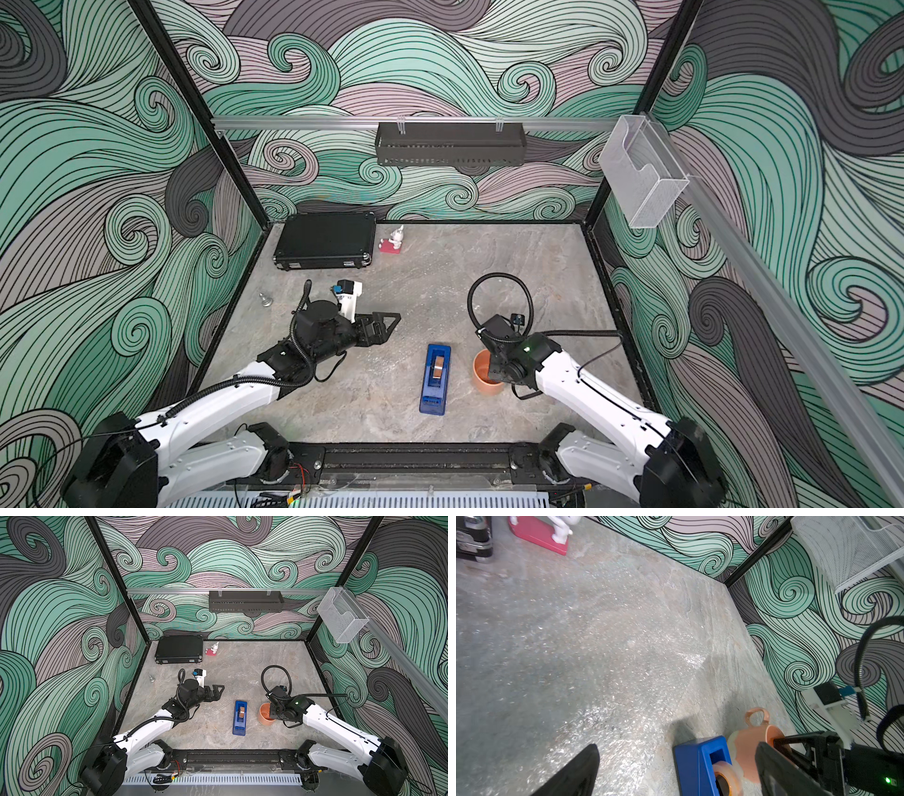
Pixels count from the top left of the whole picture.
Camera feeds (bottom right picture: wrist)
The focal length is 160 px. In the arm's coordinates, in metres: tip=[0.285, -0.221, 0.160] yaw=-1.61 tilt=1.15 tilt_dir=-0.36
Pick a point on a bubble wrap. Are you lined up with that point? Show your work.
Bubble wrap: pixel (601, 661)
Spot straight below the gripper: (606, 758)
Gap right in the picture: about -0.038 m
Gap up in the picture: about 0.122 m
Picture right, in the arm's axes = (cos(yaw), sin(yaw)) = (cos(-1.61), sin(-1.61)) = (-0.039, -0.999)
Picture up, in the arm's axes = (-sin(yaw), cos(yaw)) = (0.999, -0.039)
Move = gap right * picture right + gap up * picture up = -0.038 * (-0.039, -0.999) + 0.122 * (0.999, -0.039) = (0.123, 0.033) m
Goal = tip + move = (0.285, -0.221) + (0.123, 0.033) = (0.408, -0.188) m
Distance to move = sqrt(0.123^2 + 0.033^2) = 0.127 m
Lined up (within 0.02 m)? 0.127 >= 0.02, so no
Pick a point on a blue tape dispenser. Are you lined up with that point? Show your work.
Blue tape dispenser: pixel (700, 763)
Spot straight below the gripper: (606, 758)
Gap right in the picture: about 0.109 m
Gap up in the picture: about -0.006 m
Picture right, in the arm's axes = (cos(yaw), sin(yaw)) = (cos(-1.61), sin(-1.61)) = (-0.039, -0.999)
Picture up, in the arm's axes = (-sin(yaw), cos(yaw)) = (0.999, -0.039)
Move = gap right * picture right + gap up * picture up = 0.109 * (-0.039, -0.999) + (-0.006) * (0.999, -0.039) = (-0.010, -0.109) m
Goal = tip + move = (0.285, -0.221) + (-0.010, -0.109) = (0.275, -0.330) m
Distance to move = sqrt((-0.010)^2 + (-0.109)^2) = 0.109 m
Lined up (within 0.02 m)? 0.109 >= 0.02, so no
